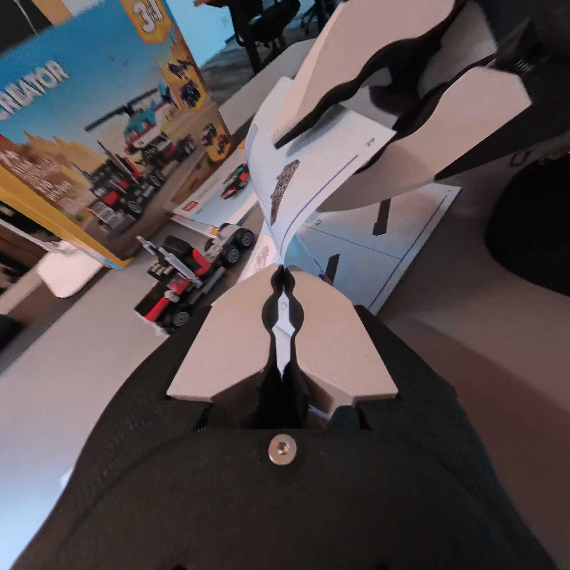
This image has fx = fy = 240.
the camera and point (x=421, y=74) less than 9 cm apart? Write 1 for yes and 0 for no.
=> 0
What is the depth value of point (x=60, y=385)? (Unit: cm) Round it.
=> Depth: 25 cm.
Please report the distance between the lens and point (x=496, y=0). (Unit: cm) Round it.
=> I'd say 9 cm.
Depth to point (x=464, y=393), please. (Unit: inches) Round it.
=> Somewhere near 5 in.
